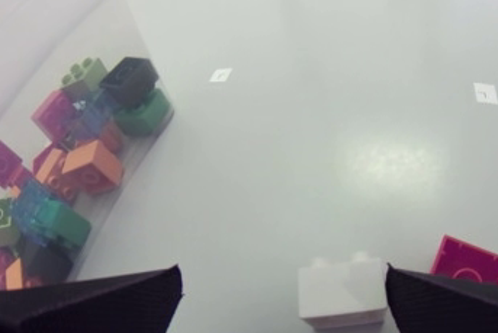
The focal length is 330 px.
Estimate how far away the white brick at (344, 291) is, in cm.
11.9
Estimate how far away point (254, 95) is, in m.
0.23
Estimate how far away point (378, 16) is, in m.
0.24
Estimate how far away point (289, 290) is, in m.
0.15
